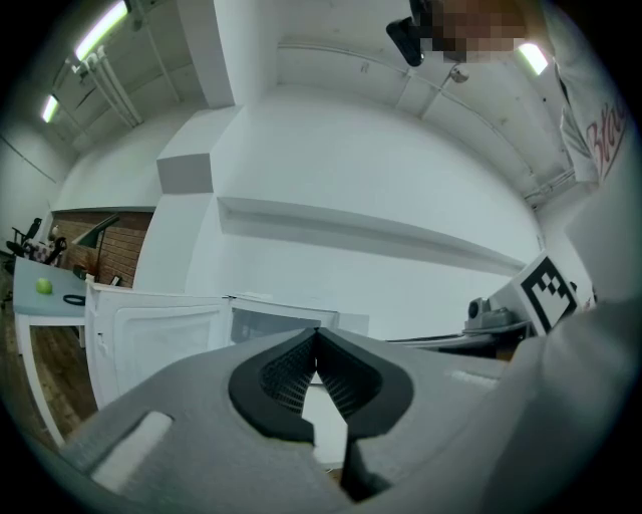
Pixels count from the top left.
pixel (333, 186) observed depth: 785 mm
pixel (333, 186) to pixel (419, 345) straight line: 826 mm
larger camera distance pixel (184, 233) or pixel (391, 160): Pixel (391, 160)
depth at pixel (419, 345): 90 mm
